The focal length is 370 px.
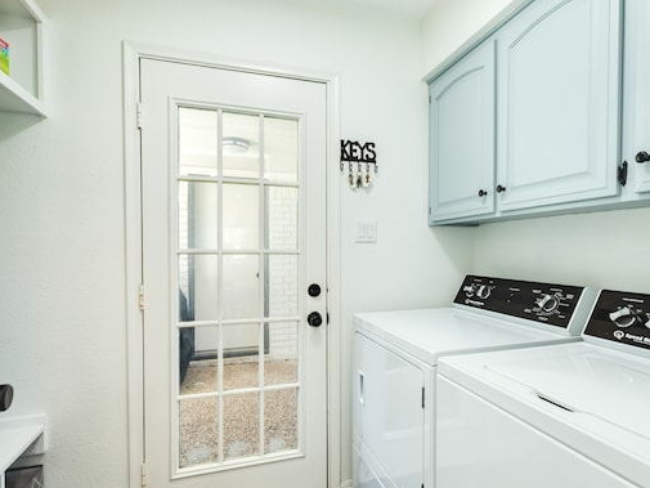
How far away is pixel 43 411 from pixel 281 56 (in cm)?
192

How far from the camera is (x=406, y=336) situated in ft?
4.50

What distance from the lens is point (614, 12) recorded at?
3.45 ft

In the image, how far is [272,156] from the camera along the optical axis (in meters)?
1.88

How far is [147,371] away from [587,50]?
82.7 inches

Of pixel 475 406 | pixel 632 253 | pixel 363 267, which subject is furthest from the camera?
pixel 363 267

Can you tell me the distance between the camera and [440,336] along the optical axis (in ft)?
4.47

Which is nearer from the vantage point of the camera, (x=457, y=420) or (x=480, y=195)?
(x=457, y=420)

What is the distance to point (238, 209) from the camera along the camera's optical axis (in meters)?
1.83

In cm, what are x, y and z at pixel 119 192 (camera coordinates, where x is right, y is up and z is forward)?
(-90, 22, 168)

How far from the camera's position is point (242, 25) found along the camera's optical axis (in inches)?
72.6

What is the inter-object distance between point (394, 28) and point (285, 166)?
0.99m

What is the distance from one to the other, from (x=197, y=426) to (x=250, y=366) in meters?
0.36

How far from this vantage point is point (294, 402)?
1.89 metres

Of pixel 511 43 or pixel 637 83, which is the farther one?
pixel 511 43

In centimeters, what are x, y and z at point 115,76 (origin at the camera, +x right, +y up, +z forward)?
(-91, 73, 169)

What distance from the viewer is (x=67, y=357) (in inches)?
63.7

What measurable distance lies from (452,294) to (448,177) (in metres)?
0.68

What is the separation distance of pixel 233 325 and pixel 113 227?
68cm

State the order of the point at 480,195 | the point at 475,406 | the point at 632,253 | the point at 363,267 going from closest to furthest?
the point at 475,406, the point at 632,253, the point at 480,195, the point at 363,267

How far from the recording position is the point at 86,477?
1619 millimetres

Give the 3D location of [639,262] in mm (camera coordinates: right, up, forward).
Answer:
(1127, -66, 1250)

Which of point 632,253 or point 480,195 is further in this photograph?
point 480,195
